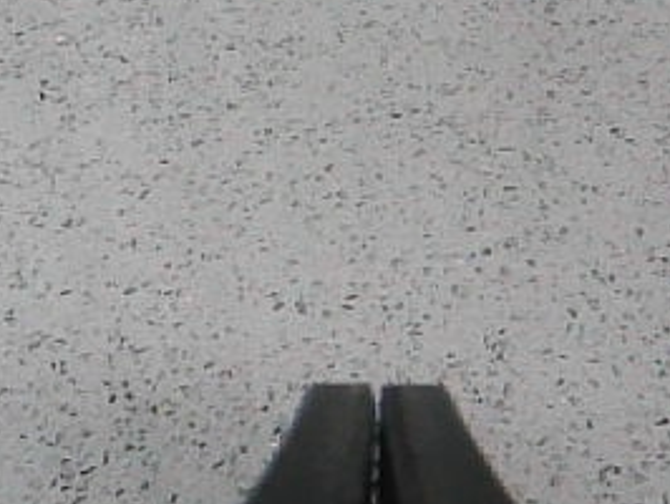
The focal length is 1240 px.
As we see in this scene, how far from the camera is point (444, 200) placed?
314mm

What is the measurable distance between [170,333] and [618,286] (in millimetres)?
106

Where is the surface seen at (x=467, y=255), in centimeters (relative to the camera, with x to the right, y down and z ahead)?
(3.2, 0.1, 30.2)

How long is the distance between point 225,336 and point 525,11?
0.14 metres

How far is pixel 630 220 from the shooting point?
0.31 m

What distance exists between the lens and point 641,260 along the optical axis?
11.78 inches

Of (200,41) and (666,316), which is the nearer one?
(666,316)

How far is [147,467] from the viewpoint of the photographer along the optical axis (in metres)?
0.27

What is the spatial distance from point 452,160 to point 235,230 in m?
0.06

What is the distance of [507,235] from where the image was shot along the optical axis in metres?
0.31

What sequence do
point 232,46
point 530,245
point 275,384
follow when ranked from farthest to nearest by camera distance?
point 232,46, point 530,245, point 275,384

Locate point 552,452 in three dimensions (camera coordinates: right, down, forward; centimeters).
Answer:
(4.7, 4.3, 26.7)

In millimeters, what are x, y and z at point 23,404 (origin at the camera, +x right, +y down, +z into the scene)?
(-69, 34, 281)

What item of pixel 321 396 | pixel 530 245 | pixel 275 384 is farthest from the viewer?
pixel 530 245

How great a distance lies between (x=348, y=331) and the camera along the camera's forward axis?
29.0 centimetres

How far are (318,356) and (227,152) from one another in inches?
2.75

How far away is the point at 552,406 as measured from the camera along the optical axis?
0.900 feet

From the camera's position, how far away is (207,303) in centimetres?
29.7

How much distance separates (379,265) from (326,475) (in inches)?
8.08

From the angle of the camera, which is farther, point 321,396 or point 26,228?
point 26,228

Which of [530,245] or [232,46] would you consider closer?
[530,245]

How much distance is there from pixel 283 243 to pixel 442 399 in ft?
0.65

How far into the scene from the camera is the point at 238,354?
0.29 metres
